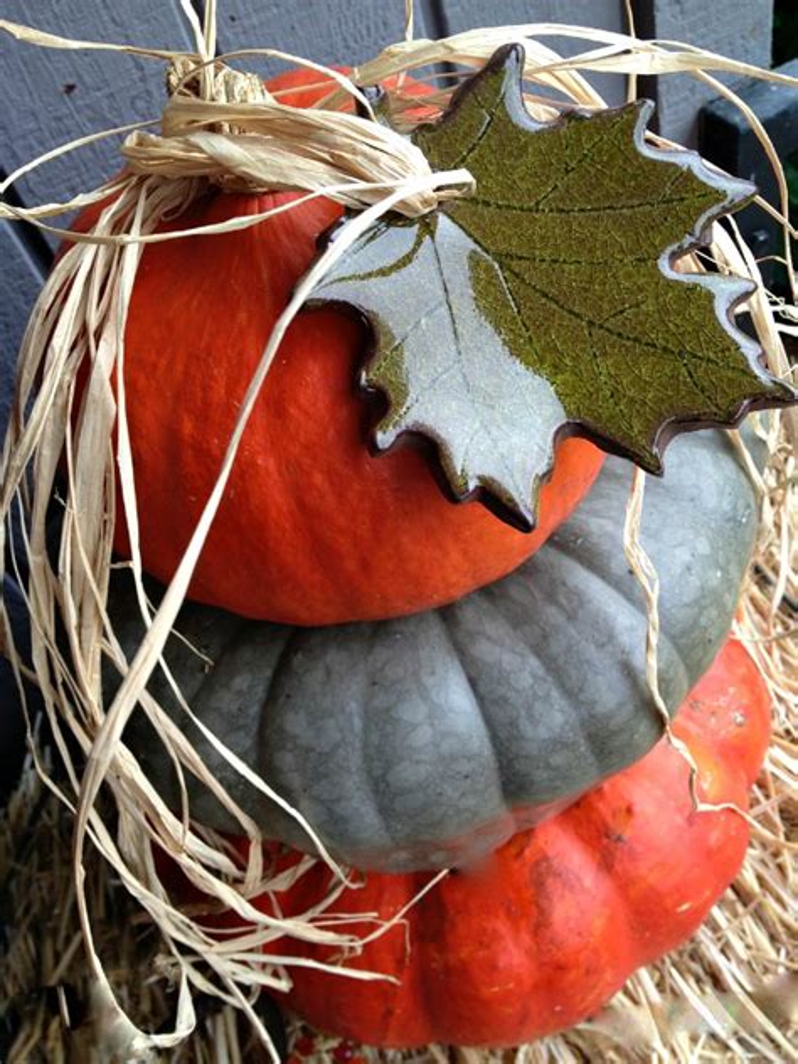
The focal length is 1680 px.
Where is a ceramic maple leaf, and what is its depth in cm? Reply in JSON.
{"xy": [549, 295], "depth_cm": 59.7}
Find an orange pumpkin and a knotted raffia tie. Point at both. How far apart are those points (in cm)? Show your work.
Orange pumpkin: at (292, 441), depth ≈ 61.5 cm
Knotted raffia tie: at (278, 143), depth ≈ 60.0 cm
Gap across the image ≈ 10.6 cm
Depth gap = 61.5 − 60.0 = 1.5 cm
Distance = √(gap across the image² + depth gap²) = √(10.6² + 1.5²) = 10.7 cm
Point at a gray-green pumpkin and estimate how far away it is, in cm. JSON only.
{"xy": [467, 680], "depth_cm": 68.3}
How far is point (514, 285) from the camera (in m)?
0.597
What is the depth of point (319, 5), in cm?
91.7
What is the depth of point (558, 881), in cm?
76.3
